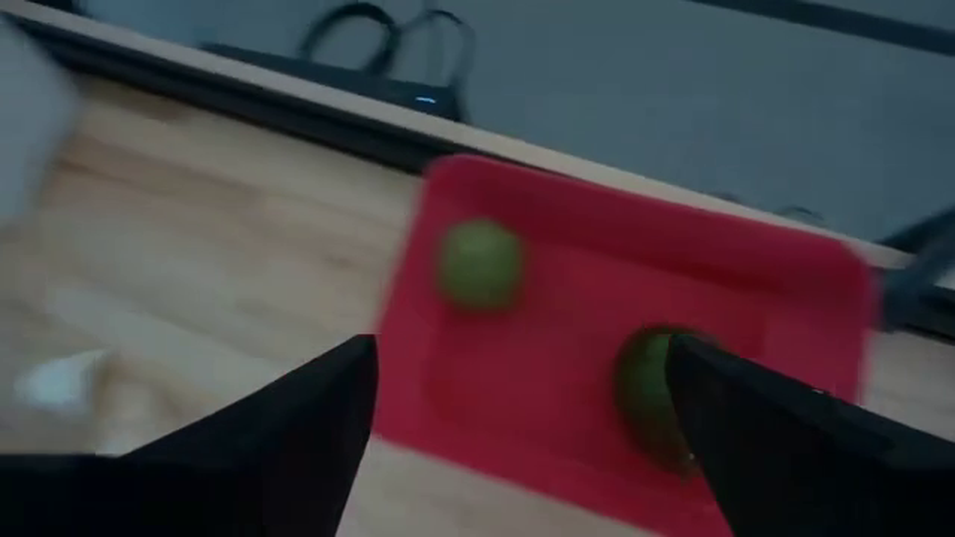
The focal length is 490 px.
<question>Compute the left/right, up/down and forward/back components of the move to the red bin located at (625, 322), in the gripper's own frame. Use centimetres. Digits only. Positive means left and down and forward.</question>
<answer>(-6, 6, 13)</answer>
